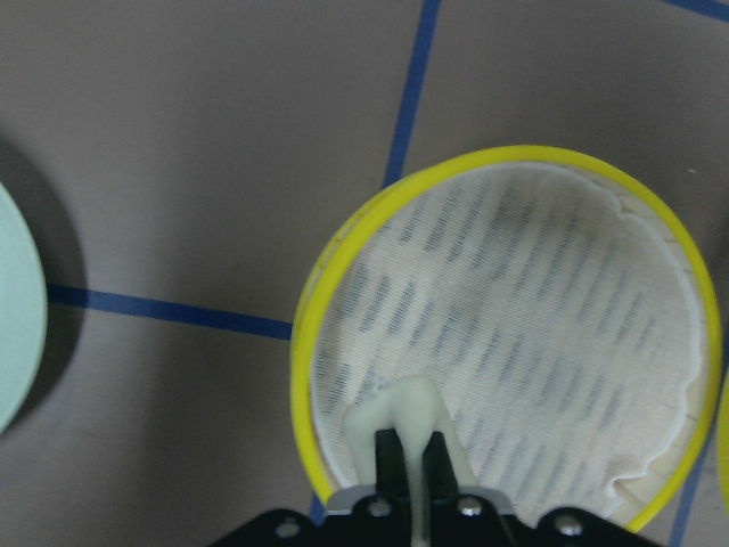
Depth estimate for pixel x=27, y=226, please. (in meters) Approximately 0.26 m.
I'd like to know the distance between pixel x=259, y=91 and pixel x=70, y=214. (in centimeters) Approximately 11 cm.
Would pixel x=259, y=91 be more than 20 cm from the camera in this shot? Yes.
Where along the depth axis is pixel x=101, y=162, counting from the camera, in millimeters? Approximately 263 mm.
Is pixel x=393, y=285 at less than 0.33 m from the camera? Yes.
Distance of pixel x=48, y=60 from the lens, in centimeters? Approximately 25 cm.
